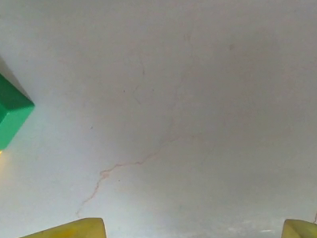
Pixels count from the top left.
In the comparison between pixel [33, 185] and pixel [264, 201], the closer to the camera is pixel [264, 201].
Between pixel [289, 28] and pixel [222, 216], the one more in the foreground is pixel [289, 28].
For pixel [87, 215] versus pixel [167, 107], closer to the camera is pixel [167, 107].
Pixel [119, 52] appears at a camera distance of 5.8 inches.
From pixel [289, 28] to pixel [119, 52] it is 3.0 inches.
